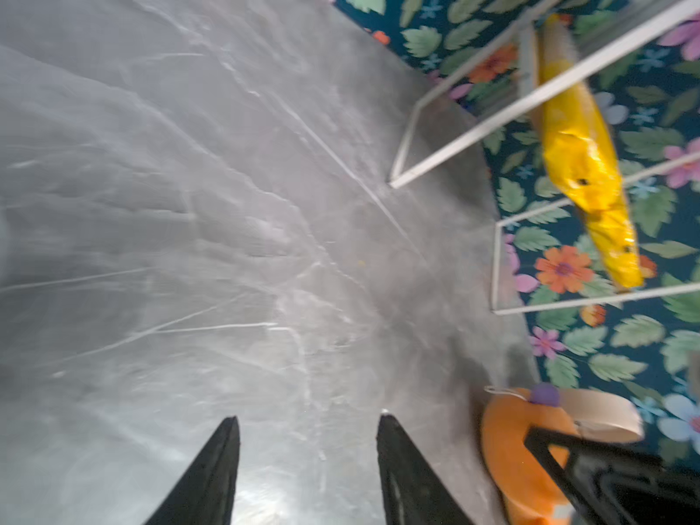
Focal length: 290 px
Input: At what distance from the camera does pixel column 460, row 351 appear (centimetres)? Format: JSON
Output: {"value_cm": 41.9}
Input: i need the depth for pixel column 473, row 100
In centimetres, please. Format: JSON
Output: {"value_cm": 71.0}
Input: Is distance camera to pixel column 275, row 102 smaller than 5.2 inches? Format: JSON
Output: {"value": false}
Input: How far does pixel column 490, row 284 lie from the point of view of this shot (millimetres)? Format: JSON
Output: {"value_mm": 549}
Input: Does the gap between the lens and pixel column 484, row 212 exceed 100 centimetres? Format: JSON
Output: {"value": false}
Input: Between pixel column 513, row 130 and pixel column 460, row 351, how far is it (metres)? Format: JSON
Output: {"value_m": 0.534}
